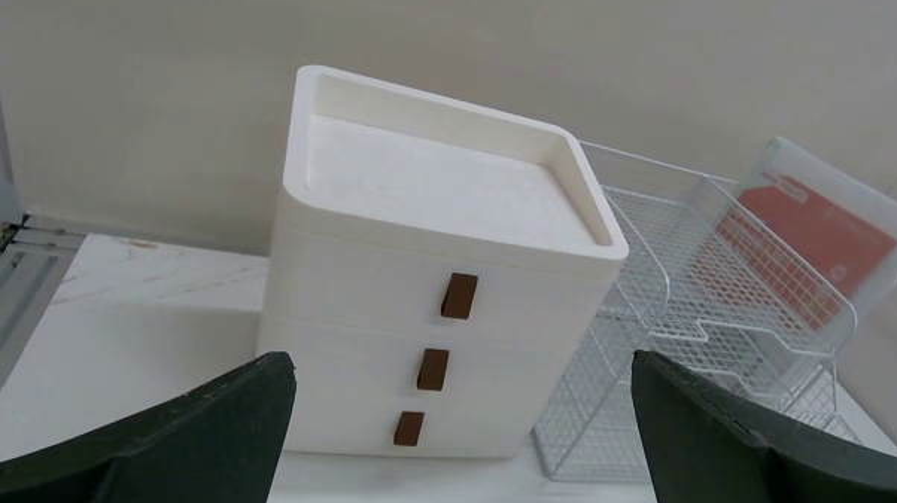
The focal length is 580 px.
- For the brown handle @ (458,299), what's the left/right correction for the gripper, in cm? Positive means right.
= -1.0
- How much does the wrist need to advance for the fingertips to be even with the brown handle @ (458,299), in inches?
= 7.5
